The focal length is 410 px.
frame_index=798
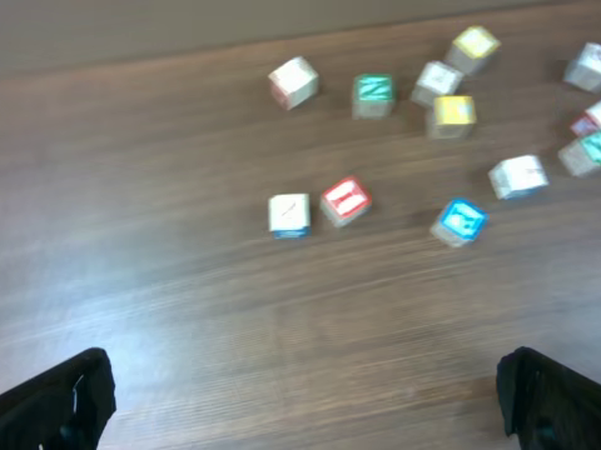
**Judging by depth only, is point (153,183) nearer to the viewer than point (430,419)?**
No.

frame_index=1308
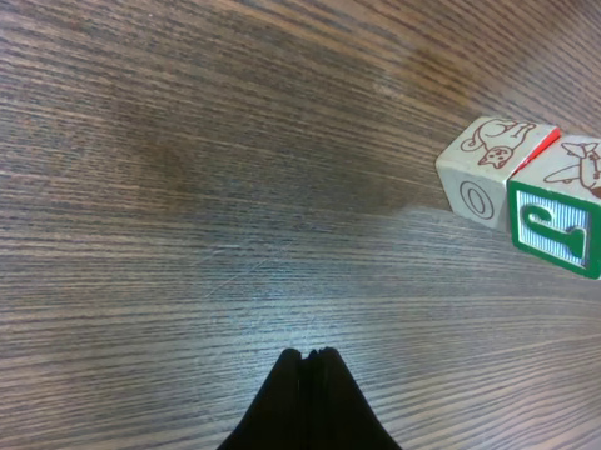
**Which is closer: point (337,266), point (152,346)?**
Point (152,346).

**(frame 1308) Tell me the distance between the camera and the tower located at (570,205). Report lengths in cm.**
Roughly 11.2cm.

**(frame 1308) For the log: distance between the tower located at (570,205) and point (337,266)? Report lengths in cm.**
Roughly 7.4cm.

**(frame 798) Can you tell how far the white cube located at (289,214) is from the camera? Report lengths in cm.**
Roughly 35.9cm.

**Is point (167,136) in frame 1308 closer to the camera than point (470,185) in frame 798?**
Yes.

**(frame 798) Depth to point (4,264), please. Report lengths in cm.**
Roughly 38.2cm.

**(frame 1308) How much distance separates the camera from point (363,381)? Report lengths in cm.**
Roughly 17.6cm.

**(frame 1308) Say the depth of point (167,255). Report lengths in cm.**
Roughly 11.1cm.

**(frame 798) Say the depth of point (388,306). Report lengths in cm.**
Roughly 36.5cm.

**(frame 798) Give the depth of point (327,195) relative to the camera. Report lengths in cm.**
Roughly 36.4cm.

